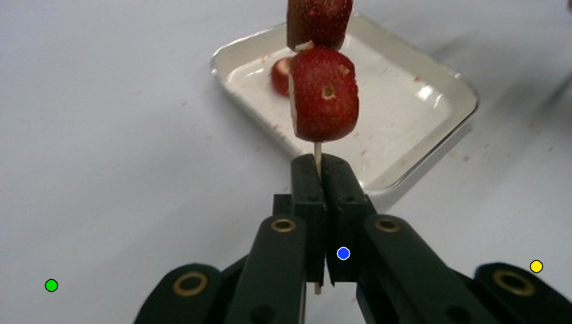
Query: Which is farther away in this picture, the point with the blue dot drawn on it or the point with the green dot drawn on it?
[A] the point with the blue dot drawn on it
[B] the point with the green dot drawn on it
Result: B
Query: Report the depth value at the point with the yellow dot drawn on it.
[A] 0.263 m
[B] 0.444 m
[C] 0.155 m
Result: C
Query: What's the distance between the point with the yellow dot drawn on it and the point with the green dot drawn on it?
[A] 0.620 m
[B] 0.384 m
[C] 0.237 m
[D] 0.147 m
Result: C
